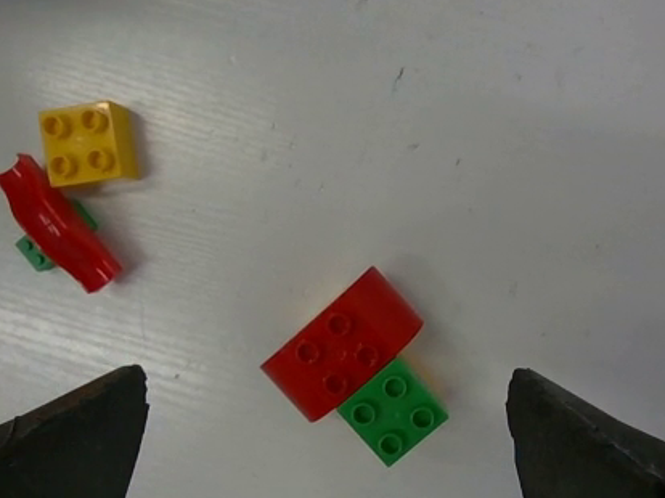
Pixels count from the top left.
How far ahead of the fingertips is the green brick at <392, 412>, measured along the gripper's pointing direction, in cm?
In the gripper's forward direction, the gap from the tips to the green brick at <392, 412> measures 4.3 centimeters.
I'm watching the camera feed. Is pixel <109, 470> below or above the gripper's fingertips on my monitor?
Pixel <109, 470> appears below the gripper's fingertips in the image.
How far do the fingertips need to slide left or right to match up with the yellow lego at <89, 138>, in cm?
To line the gripper up with the yellow lego at <89, 138>, it needs to move 10.2 centimeters to the left.
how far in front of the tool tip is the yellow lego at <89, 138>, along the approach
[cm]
Looking down the gripper's axis, the fingertips are behind the yellow lego at <89, 138> by 13.5 centimeters.
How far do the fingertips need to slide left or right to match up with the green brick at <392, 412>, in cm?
The lateral shift required before the jaws line up with the green brick at <392, 412> is 2.3 centimeters to the right.
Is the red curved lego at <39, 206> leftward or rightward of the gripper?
The side of the gripper that the red curved lego at <39, 206> is on is the left.
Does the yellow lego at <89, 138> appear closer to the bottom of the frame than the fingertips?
No.
